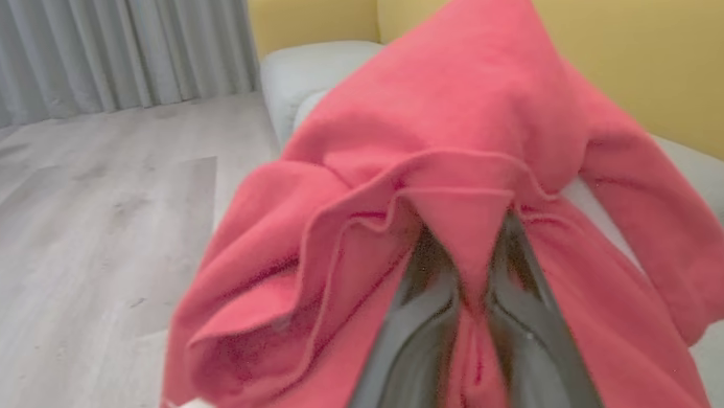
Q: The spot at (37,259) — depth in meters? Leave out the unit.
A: 1.54
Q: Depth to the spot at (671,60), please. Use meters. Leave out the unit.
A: 0.81
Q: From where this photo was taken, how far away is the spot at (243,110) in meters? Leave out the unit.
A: 2.93
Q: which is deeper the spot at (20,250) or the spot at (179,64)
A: spot at (179,64)
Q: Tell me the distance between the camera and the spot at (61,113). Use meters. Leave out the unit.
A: 3.31
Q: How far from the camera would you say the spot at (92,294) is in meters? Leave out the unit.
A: 1.32
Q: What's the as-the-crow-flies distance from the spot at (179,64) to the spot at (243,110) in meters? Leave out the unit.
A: 0.71
